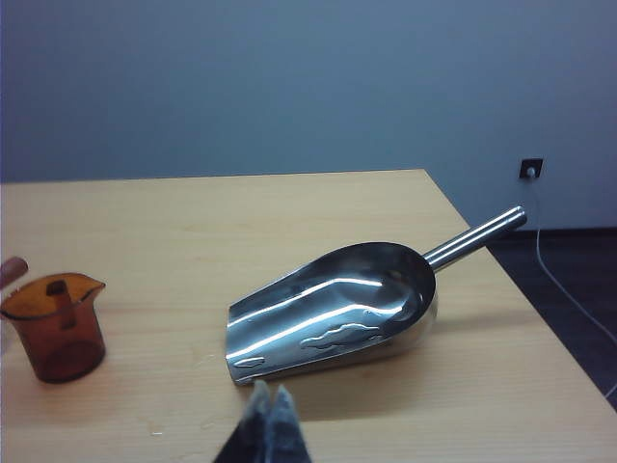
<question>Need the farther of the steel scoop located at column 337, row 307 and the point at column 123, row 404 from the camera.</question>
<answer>the steel scoop located at column 337, row 307</answer>
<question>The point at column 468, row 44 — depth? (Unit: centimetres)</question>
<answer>160.9 cm</answer>
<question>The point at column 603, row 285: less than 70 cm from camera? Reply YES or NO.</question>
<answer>NO</answer>
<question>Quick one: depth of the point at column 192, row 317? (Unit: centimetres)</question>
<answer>39.0 cm</answer>
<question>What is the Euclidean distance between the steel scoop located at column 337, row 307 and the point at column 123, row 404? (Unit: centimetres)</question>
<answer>17.0 cm</answer>
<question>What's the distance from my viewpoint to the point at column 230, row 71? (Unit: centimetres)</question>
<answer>160.3 cm</answer>
